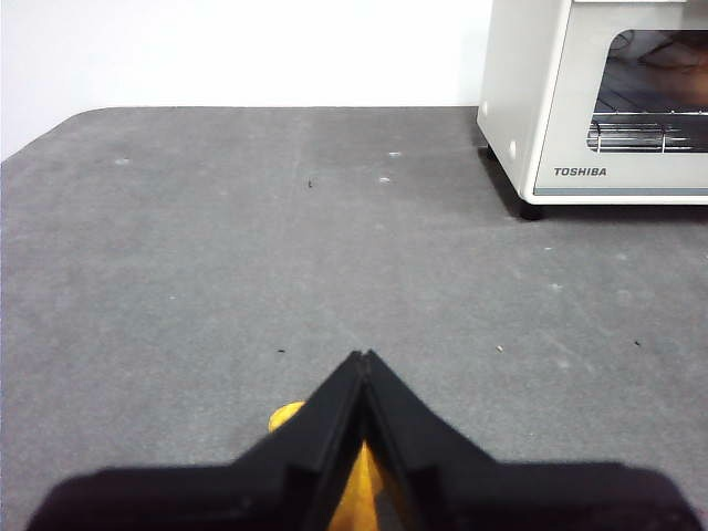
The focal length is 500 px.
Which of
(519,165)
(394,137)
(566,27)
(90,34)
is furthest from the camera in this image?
(90,34)

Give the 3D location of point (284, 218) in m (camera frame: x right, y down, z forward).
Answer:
(-0.070, -0.043, 0.451)

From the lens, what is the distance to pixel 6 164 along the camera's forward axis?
22.01 inches

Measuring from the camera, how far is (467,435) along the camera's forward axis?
0.255 meters

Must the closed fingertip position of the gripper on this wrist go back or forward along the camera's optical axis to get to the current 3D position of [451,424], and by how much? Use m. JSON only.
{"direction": "forward", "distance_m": 0.137}

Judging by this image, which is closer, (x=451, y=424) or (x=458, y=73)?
(x=451, y=424)

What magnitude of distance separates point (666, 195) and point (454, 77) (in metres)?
0.394

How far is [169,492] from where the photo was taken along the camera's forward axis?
0.054 m

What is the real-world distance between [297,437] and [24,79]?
2.684ft

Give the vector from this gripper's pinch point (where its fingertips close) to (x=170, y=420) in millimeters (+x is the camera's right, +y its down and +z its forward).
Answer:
(-101, 51, 141)

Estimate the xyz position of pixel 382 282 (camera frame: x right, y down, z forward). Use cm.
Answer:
(1.4, 1.2, 36.7)

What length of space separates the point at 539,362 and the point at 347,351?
114 millimetres

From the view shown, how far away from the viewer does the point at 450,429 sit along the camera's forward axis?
0.089 meters

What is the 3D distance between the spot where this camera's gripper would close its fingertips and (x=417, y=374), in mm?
172

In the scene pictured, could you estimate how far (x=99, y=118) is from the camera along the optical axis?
697 millimetres

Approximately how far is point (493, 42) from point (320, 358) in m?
0.388

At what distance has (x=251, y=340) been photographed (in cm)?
31.5

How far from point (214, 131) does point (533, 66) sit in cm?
41.5

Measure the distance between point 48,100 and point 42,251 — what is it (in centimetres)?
43.0

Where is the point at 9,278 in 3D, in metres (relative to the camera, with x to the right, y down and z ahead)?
(-0.261, 0.009, 0.373)

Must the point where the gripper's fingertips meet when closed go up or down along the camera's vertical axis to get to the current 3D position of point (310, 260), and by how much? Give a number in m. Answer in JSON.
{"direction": "up", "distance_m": 0.034}

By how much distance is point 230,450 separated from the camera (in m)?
0.249

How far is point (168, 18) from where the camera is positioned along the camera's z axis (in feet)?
2.182

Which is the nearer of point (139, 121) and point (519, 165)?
point (519, 165)

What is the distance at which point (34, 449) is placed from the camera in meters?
0.250

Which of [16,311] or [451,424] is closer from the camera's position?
[451,424]

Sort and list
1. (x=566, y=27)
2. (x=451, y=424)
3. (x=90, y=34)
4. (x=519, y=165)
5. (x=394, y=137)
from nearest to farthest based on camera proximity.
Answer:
(x=451, y=424), (x=566, y=27), (x=519, y=165), (x=394, y=137), (x=90, y=34)
